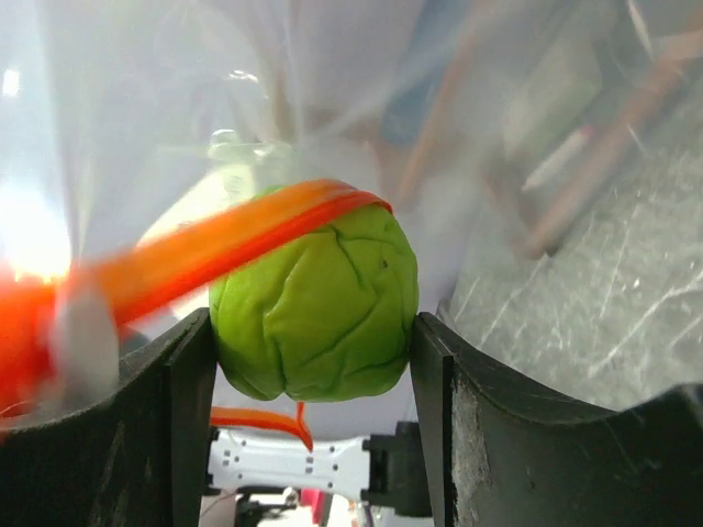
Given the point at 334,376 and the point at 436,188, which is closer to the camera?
the point at 334,376

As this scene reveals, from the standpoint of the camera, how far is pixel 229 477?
51.1 cm

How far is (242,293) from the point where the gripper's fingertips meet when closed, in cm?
3.3

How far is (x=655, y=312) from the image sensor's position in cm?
35.5

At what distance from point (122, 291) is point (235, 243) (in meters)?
0.029

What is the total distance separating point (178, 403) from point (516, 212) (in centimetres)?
49.0

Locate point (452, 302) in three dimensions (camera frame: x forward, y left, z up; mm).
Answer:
(728, -151, -59)

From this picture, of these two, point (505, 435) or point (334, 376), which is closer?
point (505, 435)

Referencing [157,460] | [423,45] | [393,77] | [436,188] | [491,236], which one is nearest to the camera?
[157,460]

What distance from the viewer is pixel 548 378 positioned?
1.542 feet

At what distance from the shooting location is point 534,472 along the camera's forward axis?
0.178 feet

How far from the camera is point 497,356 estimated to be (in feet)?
1.886

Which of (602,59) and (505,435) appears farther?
(602,59)

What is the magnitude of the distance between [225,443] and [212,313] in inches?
17.79

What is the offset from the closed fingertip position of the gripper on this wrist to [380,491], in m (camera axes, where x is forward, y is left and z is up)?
(0.312, -0.038, -0.202)

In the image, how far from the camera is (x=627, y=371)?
14.69 inches

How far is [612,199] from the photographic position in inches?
16.29

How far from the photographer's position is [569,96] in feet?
1.363

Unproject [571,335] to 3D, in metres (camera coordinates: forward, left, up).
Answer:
(0.445, -0.203, -0.066)

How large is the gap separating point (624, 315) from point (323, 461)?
31.2cm

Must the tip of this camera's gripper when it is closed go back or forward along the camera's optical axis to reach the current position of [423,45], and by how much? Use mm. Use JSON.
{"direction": "forward", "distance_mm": 262}

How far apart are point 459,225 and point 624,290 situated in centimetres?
27.4

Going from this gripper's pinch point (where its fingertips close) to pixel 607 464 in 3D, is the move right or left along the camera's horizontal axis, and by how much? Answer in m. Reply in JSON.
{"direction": "right", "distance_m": 0.034}

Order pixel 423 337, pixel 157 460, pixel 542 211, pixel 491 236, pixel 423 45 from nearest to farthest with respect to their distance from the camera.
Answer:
pixel 157 460 → pixel 423 337 → pixel 423 45 → pixel 542 211 → pixel 491 236

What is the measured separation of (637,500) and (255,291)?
0.097m

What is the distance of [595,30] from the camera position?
16.31 inches

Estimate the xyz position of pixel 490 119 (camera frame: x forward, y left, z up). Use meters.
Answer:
(0.505, -0.146, 0.152)
